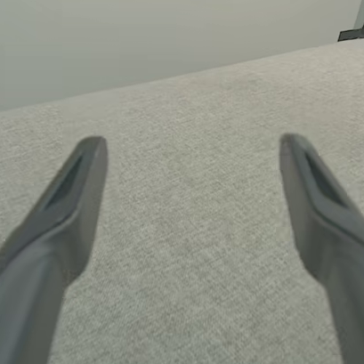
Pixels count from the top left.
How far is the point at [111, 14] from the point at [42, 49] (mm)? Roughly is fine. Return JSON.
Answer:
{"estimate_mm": 86}
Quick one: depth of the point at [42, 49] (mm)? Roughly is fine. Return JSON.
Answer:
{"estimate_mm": 443}
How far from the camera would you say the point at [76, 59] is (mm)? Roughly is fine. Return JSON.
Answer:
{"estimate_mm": 475}
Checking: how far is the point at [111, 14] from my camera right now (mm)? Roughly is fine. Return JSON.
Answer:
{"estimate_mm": 467}
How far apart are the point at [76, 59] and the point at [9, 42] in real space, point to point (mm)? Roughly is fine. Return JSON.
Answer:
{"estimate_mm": 80}
